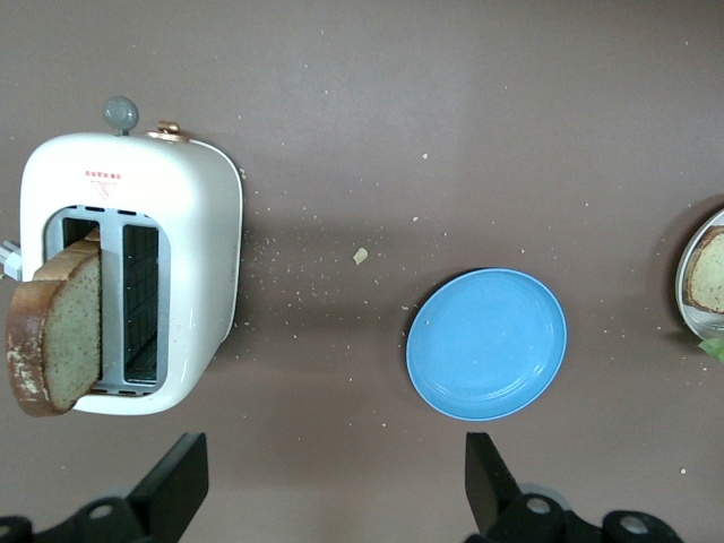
Input: Is the strip of image to the left of the toaster wider than the strip to its right?
Output: no
Input: If horizontal pixel positions are counted from the image's left edge, is the toaster's value smaller or larger than the gripper's?
Output: smaller
